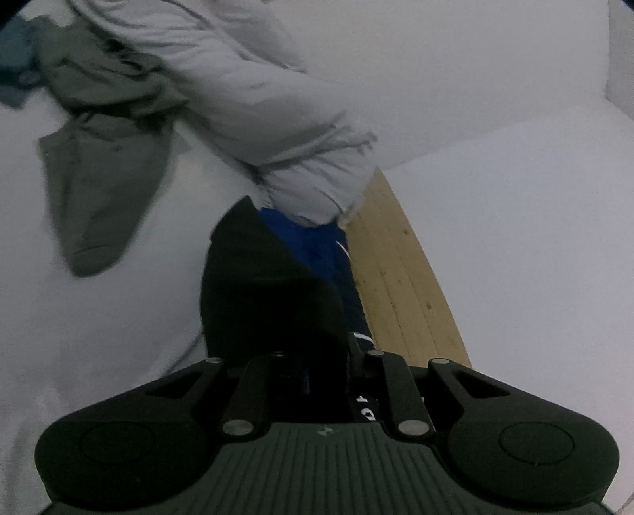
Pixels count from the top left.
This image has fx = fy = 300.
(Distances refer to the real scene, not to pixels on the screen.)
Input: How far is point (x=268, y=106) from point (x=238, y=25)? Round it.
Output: It's about 27 cm.
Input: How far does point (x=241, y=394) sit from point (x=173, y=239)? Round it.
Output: Estimated: 36 cm.
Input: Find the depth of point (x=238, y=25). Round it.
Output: The camera is 50 cm from point (x=238, y=25).
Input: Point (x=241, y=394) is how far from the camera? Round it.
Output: Close to 7 cm.
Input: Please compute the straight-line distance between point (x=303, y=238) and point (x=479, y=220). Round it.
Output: Roughly 75 cm in a straight line.
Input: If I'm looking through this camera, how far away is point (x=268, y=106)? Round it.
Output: About 53 cm.
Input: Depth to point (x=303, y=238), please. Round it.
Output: Depth: 83 cm.
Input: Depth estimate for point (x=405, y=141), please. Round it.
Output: I'd estimate 131 cm.
